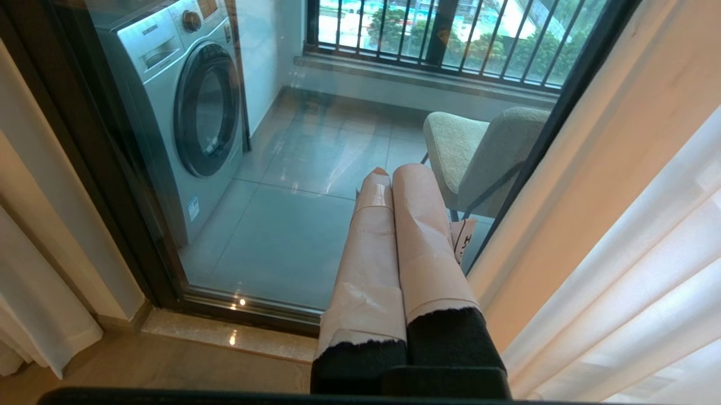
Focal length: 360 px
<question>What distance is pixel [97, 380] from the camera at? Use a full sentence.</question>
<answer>Pixel [97, 380] sits 105.0 cm from the camera.</answer>
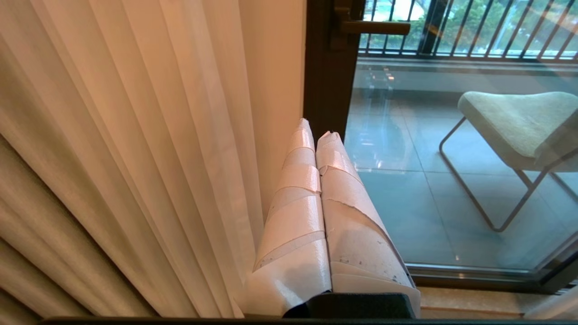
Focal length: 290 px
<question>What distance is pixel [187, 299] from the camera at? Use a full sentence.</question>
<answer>Pixel [187, 299] sits 85.7 cm from the camera.</answer>
